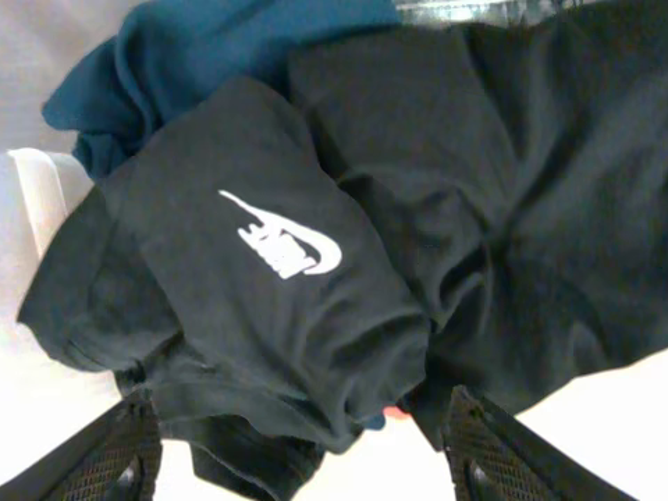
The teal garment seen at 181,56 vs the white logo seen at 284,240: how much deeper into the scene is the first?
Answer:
44 millimetres farther.
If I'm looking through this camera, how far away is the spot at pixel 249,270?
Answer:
About 174 millimetres.
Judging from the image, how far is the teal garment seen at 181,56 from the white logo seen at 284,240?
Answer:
Just about 116 millimetres.
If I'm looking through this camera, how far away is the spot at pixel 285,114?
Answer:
Looks like 186 millimetres.
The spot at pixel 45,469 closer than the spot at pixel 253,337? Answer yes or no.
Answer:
yes
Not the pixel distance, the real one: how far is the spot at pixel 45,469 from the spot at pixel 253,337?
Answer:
approx 118 millimetres
